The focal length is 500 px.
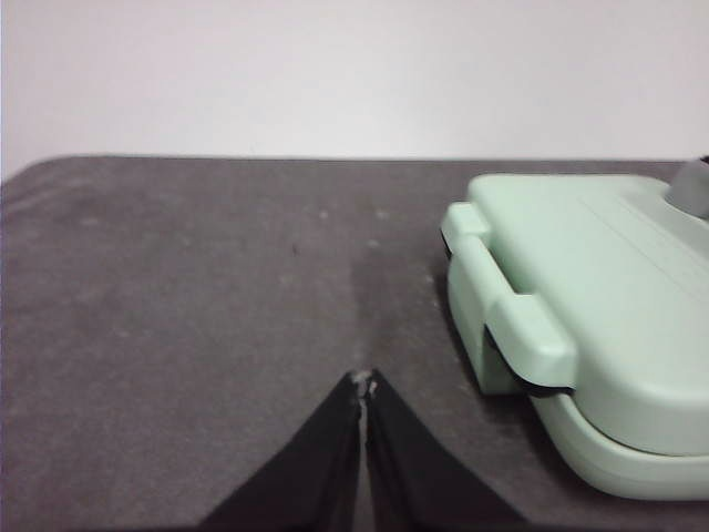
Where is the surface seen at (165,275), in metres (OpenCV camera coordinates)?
(-0.163, 0.007, 0.416)

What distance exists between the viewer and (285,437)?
0.906 feet

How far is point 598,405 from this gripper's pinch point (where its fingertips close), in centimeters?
13.8

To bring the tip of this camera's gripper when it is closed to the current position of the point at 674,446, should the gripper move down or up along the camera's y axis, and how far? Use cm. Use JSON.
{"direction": "down", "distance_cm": 4.3}

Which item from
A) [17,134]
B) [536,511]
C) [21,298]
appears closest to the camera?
[536,511]

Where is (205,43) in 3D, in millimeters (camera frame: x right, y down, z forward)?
(-196, -277, 629)

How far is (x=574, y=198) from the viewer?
36.5cm

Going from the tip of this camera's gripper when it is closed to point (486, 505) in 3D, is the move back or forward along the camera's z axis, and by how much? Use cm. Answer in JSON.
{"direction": "back", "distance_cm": 5.4}

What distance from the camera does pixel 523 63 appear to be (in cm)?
67.4

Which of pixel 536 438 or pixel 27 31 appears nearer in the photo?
pixel 536 438

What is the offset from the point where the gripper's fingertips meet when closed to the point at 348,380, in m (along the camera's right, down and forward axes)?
(-0.004, -0.004, -0.011)

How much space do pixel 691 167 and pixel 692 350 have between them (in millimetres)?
178

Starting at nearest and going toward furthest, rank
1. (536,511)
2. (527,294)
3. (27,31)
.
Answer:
(536,511) → (527,294) → (27,31)

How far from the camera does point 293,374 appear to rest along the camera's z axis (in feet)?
1.050

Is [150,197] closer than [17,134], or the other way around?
[150,197]

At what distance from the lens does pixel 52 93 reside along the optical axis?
640 millimetres

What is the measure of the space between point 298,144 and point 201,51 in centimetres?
16.5

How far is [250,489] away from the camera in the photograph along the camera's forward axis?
74 mm

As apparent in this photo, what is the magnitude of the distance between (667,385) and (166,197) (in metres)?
0.509

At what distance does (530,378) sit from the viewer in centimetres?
23.5

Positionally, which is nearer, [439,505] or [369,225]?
[439,505]

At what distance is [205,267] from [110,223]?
0.138 meters

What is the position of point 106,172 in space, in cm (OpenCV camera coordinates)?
(-31.5, -11.6, 62.2)

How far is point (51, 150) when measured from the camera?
673 millimetres

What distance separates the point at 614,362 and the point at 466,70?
1.805 ft

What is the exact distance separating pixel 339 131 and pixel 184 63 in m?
0.213

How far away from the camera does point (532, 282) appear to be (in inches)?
10.78
